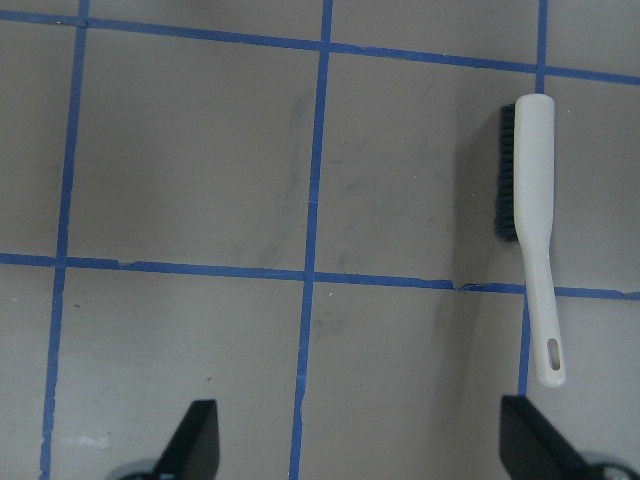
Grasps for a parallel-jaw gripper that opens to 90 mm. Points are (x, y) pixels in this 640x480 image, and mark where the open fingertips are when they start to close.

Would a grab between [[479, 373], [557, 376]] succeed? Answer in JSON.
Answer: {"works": false, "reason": "off_balance"}

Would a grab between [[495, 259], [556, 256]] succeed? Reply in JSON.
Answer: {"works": true}

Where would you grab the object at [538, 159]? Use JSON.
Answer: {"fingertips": [[484, 226], [554, 249]]}

